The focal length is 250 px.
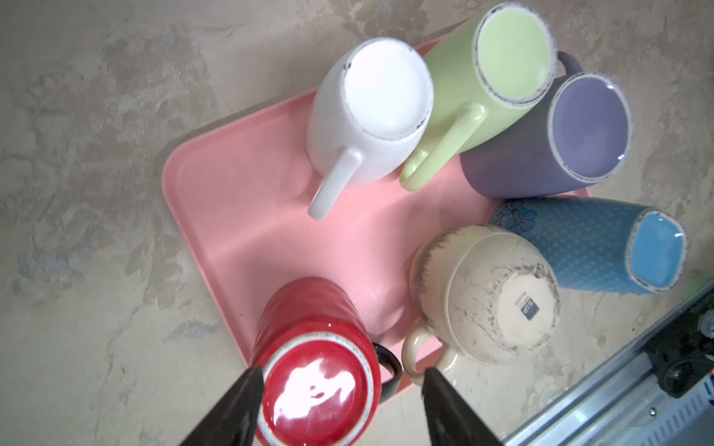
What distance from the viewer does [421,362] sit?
9.64 inches

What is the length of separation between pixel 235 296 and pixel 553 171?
10.49 inches

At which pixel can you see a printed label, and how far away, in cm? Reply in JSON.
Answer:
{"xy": [527, 309], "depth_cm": 16.5}

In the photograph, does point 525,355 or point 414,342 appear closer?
point 525,355

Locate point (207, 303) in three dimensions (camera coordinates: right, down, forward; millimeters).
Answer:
(-118, 72, 218)

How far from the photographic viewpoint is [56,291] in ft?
0.654

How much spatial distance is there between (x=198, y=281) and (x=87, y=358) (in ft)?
0.330

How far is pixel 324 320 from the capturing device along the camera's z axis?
5.86 inches

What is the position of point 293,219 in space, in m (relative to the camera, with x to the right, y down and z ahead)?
(-0.044, 0.004, 0.227)

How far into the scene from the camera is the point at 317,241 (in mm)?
230

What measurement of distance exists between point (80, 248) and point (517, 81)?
0.335 metres

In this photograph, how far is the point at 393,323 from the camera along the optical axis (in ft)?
0.799

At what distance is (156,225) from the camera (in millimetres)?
211

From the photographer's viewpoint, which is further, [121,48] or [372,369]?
[121,48]

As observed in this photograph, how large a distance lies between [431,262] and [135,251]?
0.796 feet

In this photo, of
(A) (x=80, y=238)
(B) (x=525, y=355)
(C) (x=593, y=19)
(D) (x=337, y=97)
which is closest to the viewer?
(D) (x=337, y=97)

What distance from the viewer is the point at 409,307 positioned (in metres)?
0.246

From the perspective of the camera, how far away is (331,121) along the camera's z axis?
0.143 m
